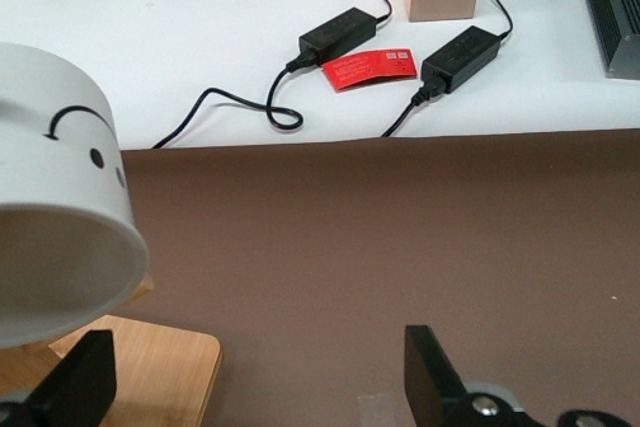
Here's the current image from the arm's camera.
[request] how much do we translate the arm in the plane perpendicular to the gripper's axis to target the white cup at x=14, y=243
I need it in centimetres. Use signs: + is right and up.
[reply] [-10.7, 2.1]
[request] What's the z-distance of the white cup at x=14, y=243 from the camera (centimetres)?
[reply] 20.5
